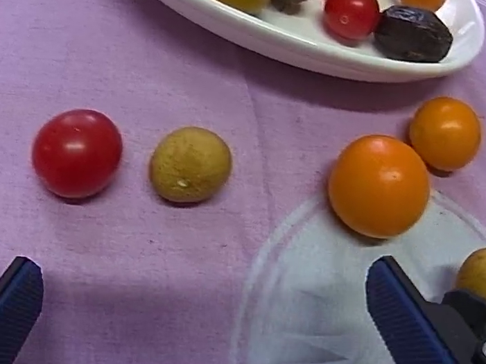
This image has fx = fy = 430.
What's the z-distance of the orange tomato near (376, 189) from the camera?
About 13.7 cm from the camera.
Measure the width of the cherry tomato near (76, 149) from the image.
It measures about 2.9 cm.
